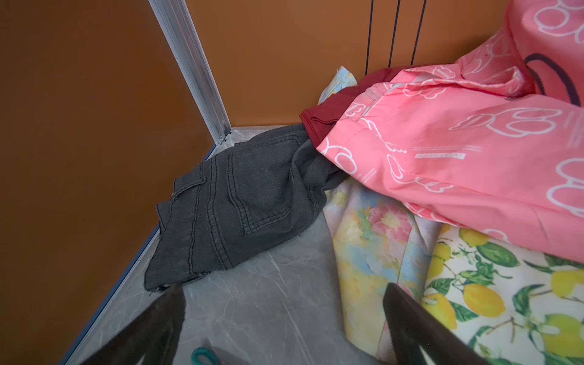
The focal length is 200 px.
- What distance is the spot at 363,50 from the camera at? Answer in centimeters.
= 35.7
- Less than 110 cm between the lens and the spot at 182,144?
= yes
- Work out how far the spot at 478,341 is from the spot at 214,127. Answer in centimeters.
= 53.0
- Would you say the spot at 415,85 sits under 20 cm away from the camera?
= no
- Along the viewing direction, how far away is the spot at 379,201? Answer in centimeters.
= 24.9
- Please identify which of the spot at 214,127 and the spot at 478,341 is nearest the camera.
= spot at 478,341
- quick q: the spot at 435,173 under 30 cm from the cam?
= yes
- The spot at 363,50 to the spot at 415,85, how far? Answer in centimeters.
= 15.2
